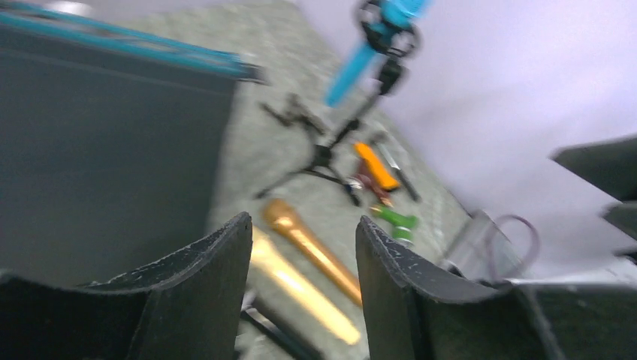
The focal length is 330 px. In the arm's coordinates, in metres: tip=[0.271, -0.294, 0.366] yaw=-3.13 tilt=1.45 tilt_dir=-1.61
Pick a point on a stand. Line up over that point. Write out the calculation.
Stand: at (390, 73)
Spot straight below the gripper: (204, 322)
Error right in the image ≈ 0.129 m
Error up in the image ≈ 0.244 m
Image right, in the arm's axes = (cos(yaw), sin(yaw)) = (cos(-3.13), sin(-3.13)) = (-1.000, -0.012)
Image up, in the arm's axes = (-sin(yaw), cos(yaw)) = (0.012, -1.000)
Move = error right × image right + error up × image up = 0.129 × (-1.000, -0.012) + 0.244 × (0.012, -1.000) = (-0.126, -0.246) m
Target = tip + move = (0.271, -0.294) + (-0.126, -0.246) = (0.145, -0.540) m
Distance to move = √((-0.126)² + (-0.246)²) = 0.276 m
Lined up to begin with (within 0.02 m)? 0.276 ≥ 0.02, so no
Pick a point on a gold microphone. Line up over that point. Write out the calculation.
Gold microphone: at (282, 217)
Spot straight below the gripper: (204, 322)
Error right in the image ≈ 0.080 m
Error up in the image ≈ 0.147 m
Image right, in the arm's axes = (cos(yaw), sin(yaw)) = (cos(-3.13), sin(-3.13)) = (-1.000, -0.012)
Image up, in the arm's axes = (-sin(yaw), cos(yaw)) = (0.012, -1.000)
Move = error right × image right + error up × image up = 0.080 × (-1.000, -0.012) + 0.147 × (0.012, -1.000) = (-0.078, -0.148) m
Target = tip + move = (0.271, -0.294) + (-0.078, -0.148) = (0.193, -0.442) m
Distance to move = √((-0.078)² + (-0.148)²) = 0.167 m
Lined up to begin with (within 0.02 m)? 0.167 ≥ 0.02, so no
